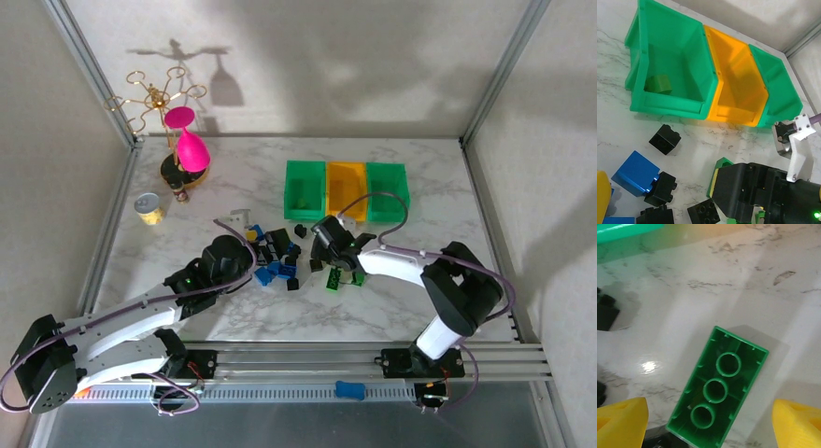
What is the true 3D distance from the surface at [783, 160] to the surface at [775, 207]? Use a full sentence.

Measured in 3D, the distance from the surface at [783, 160] to the surface at [775, 207] is 10.9 inches.

Depth estimate for the green brick at pixel [658, 84], please. Use a full sentence.

In camera coordinates, the green brick at pixel [658, 84] has a depth of 12.9 inches.

I'd like the distance from the camera to the surface at [617, 151]. Use a full sentence.

The range from the camera to the surface at [617, 151] is 10.5 inches.

Say whether the surface at [783, 160] is located less than 30 inches from the camera that shot this. True or false?

True

Which is further into the scene, the surface at [802, 165] or the surface at [611, 17]? Use a full sentence.

Of the surface at [802, 165] and the surface at [611, 17], the more remote from the camera is the surface at [611, 17].

Please tell me the depth of the surface at [673, 177] as seen from the camera. Use a full sentence.

In this image, the depth of the surface at [673, 177] is roughly 10.1 inches.

What distance is there between the green brick at pixel [658, 84] and the surface at [615, 76]? Use a full sentence.

The real-world distance between the green brick at pixel [658, 84] and the surface at [615, 76] is approximately 2.6 inches.

